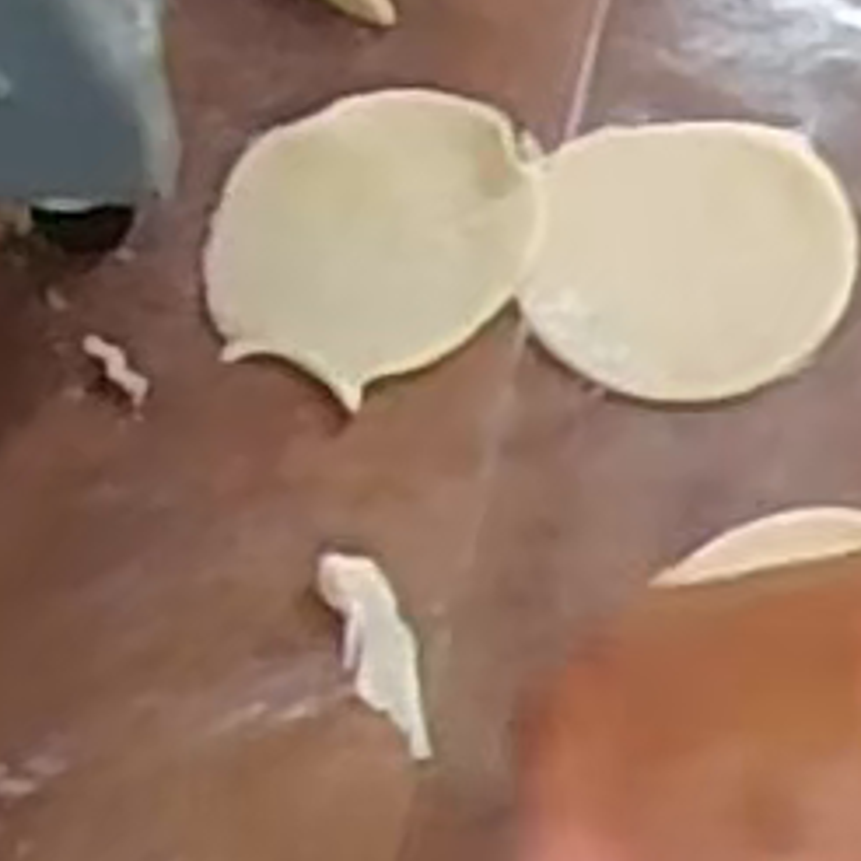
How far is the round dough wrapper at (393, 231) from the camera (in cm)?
53.8
